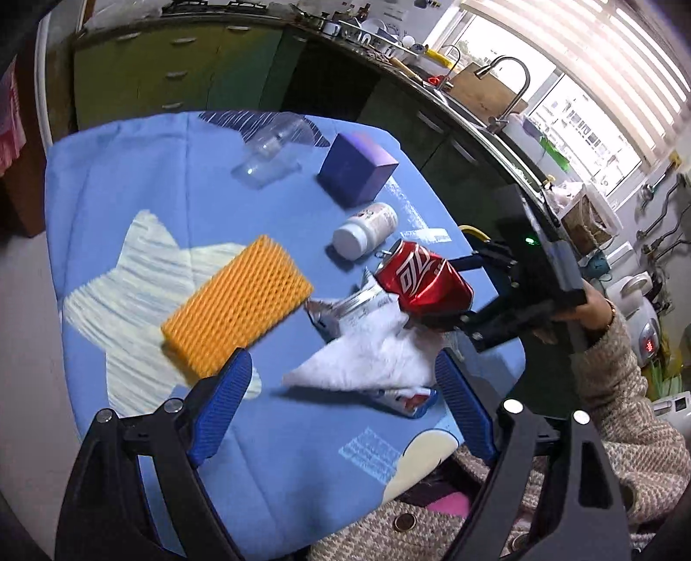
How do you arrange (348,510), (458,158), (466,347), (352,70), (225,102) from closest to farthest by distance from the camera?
(348,510) < (466,347) < (458,158) < (352,70) < (225,102)

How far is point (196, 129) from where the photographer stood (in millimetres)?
307

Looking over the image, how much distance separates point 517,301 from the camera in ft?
0.74

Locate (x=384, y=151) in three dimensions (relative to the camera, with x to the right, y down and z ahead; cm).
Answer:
(5.5, -18.2, 34.3)

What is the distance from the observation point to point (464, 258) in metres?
0.32

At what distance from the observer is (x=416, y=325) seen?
27.9 centimetres

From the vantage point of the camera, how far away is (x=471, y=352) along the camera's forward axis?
32.8 cm

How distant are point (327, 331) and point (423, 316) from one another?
106 mm

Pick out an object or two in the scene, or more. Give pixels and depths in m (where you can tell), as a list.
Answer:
- white pill bottle (366, 230): 0.295 m
- sink tap (528, 76)
- can (422, 280): 0.284 m
- blue table cloth (180, 181): 0.266 m
- tissue (380, 353): 0.223 m

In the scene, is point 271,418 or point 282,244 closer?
point 271,418

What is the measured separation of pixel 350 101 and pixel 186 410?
1315 millimetres

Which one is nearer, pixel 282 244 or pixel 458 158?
pixel 282 244

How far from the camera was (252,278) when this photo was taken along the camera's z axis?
0.757 feet

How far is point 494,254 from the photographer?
0.30 metres

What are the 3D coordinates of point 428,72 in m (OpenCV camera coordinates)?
(0.496, -1.227, 1.165)

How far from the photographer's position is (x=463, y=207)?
2.933ft

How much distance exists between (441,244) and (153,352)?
41.9cm

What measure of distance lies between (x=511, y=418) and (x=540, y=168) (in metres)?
1.45
